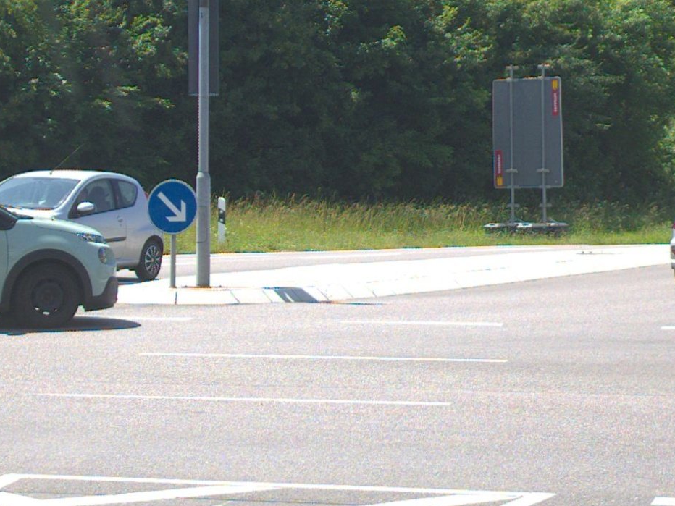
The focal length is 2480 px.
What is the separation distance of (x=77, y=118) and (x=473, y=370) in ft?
130

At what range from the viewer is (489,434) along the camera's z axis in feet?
49.4

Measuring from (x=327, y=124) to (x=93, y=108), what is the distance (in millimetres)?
7153

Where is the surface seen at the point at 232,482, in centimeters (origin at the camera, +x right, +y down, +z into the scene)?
(-54, 117, 1278)

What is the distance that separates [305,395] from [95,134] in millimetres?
42331

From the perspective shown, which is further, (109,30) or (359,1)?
(359,1)

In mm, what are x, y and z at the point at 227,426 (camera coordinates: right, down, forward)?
(-684, 1064, 15335)

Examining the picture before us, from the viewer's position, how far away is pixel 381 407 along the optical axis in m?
16.5

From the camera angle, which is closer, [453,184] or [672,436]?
[672,436]

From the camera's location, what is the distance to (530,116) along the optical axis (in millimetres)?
62534

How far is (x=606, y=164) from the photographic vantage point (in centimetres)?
7419

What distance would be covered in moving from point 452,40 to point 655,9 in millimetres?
8995

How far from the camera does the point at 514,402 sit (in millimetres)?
17163

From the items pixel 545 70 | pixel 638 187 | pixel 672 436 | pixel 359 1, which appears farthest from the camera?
pixel 638 187

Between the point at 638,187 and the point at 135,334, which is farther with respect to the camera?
the point at 638,187

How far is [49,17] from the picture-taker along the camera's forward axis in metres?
58.8

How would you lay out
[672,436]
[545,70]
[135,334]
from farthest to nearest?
[545,70] → [135,334] → [672,436]

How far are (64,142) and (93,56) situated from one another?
2.16 meters

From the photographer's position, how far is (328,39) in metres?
62.7

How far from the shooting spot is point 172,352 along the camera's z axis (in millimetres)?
20742

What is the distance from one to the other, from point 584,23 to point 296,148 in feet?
41.3

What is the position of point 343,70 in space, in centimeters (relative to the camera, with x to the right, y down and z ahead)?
(17, -478, 6544)

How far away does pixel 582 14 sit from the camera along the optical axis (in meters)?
71.2
